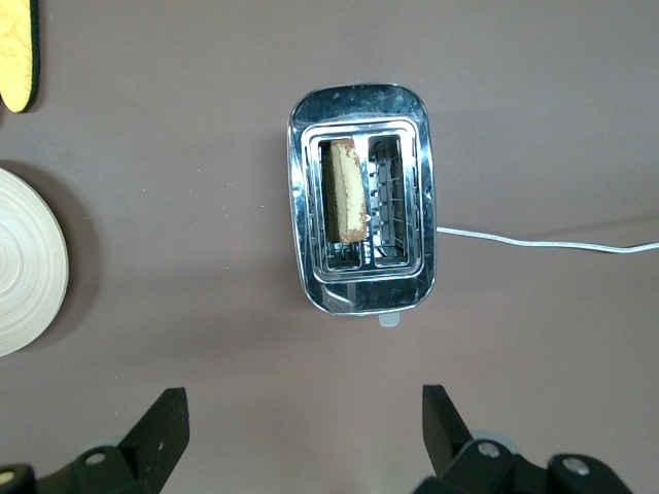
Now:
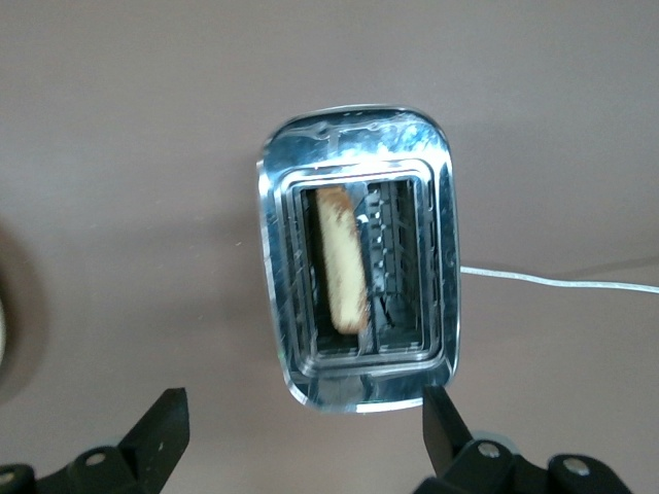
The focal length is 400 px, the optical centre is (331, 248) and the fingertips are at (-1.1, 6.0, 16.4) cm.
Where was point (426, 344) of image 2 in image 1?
[411, 261]
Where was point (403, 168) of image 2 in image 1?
[394, 127]
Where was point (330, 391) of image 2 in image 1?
[338, 296]
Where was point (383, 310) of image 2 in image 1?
[379, 250]
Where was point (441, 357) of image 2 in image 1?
[422, 270]
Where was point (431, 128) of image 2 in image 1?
[414, 98]
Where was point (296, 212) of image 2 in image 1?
[314, 160]
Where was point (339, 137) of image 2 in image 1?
[347, 103]
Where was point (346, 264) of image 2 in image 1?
[352, 184]
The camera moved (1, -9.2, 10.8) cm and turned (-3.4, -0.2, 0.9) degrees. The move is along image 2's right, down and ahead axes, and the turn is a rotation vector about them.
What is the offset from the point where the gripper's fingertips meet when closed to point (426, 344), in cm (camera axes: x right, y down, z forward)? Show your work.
Match in image 1: (411, 261)
Lens distortion: small
Corrected for the turn = (411, 261) rotated by (3.4, 0.2, -0.9) degrees = (412, 236)
Disparity in y = 236 − 344 = -108 px
Pixels from centre = 236 − 248 = -12 px
Depth = (focal length × move down − pixels from centre × move ahead) ÷ disparity = (400 × (-9.2) − (-12) × 10.8) ÷ (-108) = (-3680 − (-129.6)) ÷ (-108) = -3550.4 ÷ (-108) = 32.9 cm
Right of the camera = (x − centre x) × depth ÷ focal length = (426 − 331) × 32.9 ÷ 400 = 7.8 cm
Down from the camera = (y − centre y) × depth ÷ focal length = (344 − 248) × 32.9 ÷ 400 = 7.9 cm
From the fingertips = (right, down, depth) − fingertips = (7.8, 7.9, 32.9) − (-1.1, 6.0, 16.4) = (8.9, 1.9, 16.5) cm
Between the fingers? no
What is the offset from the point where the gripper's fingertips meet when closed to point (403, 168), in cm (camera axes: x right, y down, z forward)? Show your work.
Match in image 1: (394, 127)
Lens distortion: small
Corrected for the turn = (394, 127) rotated by (3.4, 0.2, -0.9) degrees = (395, 99)
Disparity in y = 99 − 168 = -69 px
Pixels from centre = 99 − 248 = -149 px
Depth = (focal length × move down − pixels from centre × move ahead) ÷ disparity = (400 × (-9.2) − (-149) × 10.8) ÷ (-69) = (-3680 − (-1609.2)) ÷ (-69) = -2070.8 ÷ (-69) = 30.0 cm
Right of the camera = (x − centre x) × depth ÷ focal length = (403 − 331) × 30.0 ÷ 400 = 5.4 cm
Down from the camera = (y − centre y) × depth ÷ focal length = (168 − 248) × 30.0 ÷ 400 = -6.0 cm
From the fingertips = (right, down, depth) − fingertips = (5.4, -6.0, 30.0) − (-1.1, 6.0, 16.4) = (6.5, -12.0, 13.6) cm
Between the fingers? no
